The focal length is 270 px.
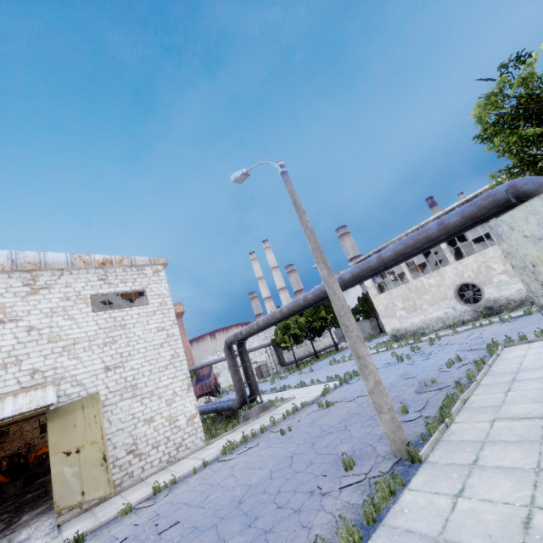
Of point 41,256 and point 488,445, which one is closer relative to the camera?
point 488,445

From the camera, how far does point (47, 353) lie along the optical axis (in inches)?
500

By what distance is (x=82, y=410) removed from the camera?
1147 cm

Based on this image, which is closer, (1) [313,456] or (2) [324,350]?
(1) [313,456]

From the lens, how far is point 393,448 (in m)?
6.57

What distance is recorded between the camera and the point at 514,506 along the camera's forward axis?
4082mm

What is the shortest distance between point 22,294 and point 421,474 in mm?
17126

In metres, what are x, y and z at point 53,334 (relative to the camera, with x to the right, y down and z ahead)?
(-10.53, 3.06, 13.13)

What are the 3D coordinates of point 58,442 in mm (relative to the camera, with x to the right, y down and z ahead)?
(-8892, 7153, 11359)

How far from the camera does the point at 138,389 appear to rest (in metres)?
14.2

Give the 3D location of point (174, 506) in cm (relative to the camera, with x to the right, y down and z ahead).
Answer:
(-301, 728, 840)

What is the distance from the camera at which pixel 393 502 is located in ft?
16.7

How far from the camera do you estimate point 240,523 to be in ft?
20.4

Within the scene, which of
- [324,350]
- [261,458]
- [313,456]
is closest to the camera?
[313,456]

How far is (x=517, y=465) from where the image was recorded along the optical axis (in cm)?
489

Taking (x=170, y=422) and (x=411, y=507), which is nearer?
(x=411, y=507)

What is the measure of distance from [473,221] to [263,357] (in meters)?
44.5

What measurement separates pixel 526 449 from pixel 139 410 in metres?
14.9

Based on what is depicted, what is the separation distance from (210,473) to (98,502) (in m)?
5.40

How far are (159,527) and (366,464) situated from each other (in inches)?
229

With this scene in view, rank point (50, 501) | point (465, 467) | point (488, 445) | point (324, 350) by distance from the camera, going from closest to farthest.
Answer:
point (465, 467)
point (488, 445)
point (50, 501)
point (324, 350)

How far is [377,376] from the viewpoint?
22.8 ft

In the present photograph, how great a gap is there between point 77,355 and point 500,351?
775 inches
